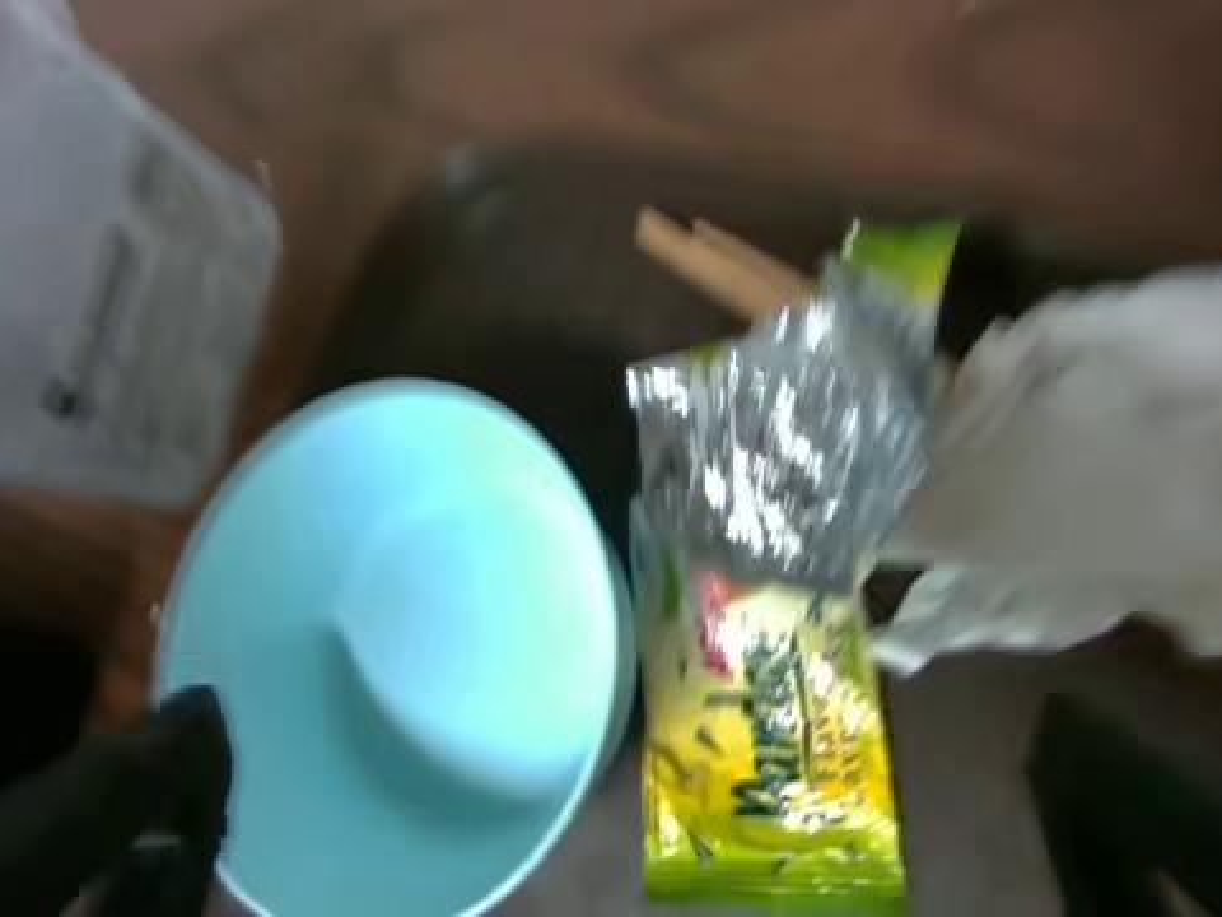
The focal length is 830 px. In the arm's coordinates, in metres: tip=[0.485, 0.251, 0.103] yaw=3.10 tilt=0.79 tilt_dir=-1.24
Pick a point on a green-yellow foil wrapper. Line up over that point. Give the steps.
Green-yellow foil wrapper: at (765, 689)
Going straight down, the gripper lands at: (797, 735)
Gap right in the picture ≈ -0.006 m
Gap up in the picture ≈ 0.010 m
Picture right, in the arm's axes = (cos(yaw), sin(yaw)) = (cos(3.10), sin(3.10)) = (-0.999, 0.042)
Picture up, in the arm's axes = (-sin(yaw), cos(yaw)) = (-0.042, -0.999)
Move = gap right · picture right + gap up · picture up = -0.006 · (-0.999, 0.042) + 0.010 · (-0.042, -0.999) = (0.006, -0.010) m
Target = tip + move = (0.485, 0.251) + (0.006, -0.010) = (0.491, 0.241) m
Distance to move = √(0.006² + (-0.010)²) = 0.012 m
Lined up already (within 0.02 m)? 0.012 < 0.02, so yes
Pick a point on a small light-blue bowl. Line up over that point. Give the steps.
Small light-blue bowl: at (398, 640)
Going straight down, the gripper lands at: (797, 735)
Gap right in the picture ≈ -0.109 m
Gap up in the picture ≈ 0.022 m
Picture right, in the arm's axes = (cos(yaw), sin(yaw)) = (cos(3.10), sin(3.10)) = (-0.999, 0.042)
Picture up, in the arm's axes = (-sin(yaw), cos(yaw)) = (-0.042, -0.999)
Move = gap right · picture right + gap up · picture up = -0.109 · (-0.999, 0.042) + 0.022 · (-0.042, -0.999) = (0.108, -0.027) m
Target = tip + move = (0.485, 0.251) + (0.108, -0.027) = (0.593, 0.224) m
Distance to move = √(0.108² + (-0.027)²) = 0.111 m
Lined up already (within 0.02 m)? 0.111 ≥ 0.02, so no
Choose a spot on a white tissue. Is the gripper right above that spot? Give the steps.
White tissue: at (1185, 485)
Going straight down, the gripper lands at: (797, 735)
Gap right in the picture ≈ 0.077 m
Gap up in the picture ≈ 0.044 m
Picture right, in the arm's axes = (cos(yaw), sin(yaw)) = (cos(3.10), sin(3.10)) = (-0.999, 0.042)
Picture up, in the arm's axes = (-sin(yaw), cos(yaw)) = (-0.042, -0.999)
Move = gap right · picture right + gap up · picture up = 0.077 · (-0.999, 0.042) + 0.044 · (-0.042, -0.999) = (-0.079, -0.041) m
Target = tip + move = (0.485, 0.251) + (-0.079, -0.041) = (0.406, 0.210) m
Distance to move = √((-0.079)² + (-0.041)²) = 0.089 m
Lined up (within 0.02 m)? 0.089 ≥ 0.02, so no
